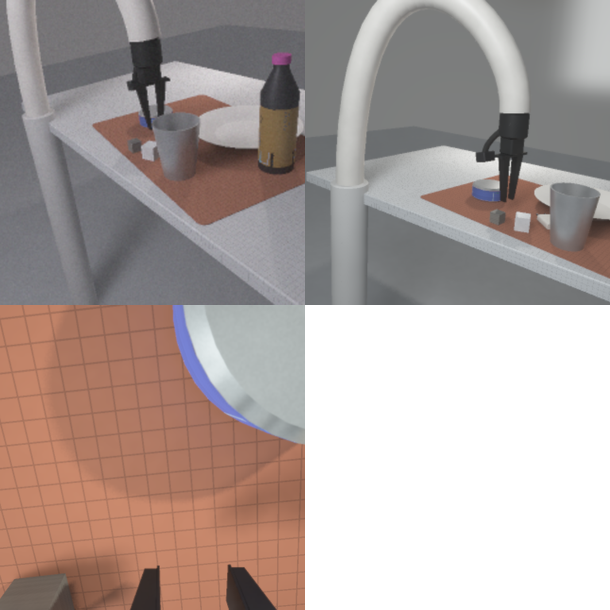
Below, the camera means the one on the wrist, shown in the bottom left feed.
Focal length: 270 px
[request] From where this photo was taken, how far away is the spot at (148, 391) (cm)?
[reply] 9.8 centimetres
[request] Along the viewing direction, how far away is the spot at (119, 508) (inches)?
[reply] 4.3 inches
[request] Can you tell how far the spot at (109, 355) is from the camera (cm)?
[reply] 9.5 centimetres
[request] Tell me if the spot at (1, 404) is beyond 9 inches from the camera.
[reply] no
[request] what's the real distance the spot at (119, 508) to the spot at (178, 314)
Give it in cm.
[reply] 7.4 centimetres
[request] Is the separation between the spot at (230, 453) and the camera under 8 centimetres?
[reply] no
